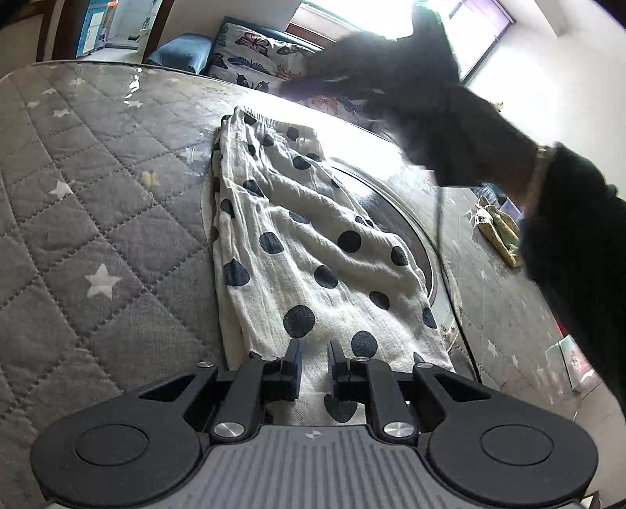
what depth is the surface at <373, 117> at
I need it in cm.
22.7 cm
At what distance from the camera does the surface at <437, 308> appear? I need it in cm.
28.4 cm
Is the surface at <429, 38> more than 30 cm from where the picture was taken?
No
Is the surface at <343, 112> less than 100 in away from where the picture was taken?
Yes
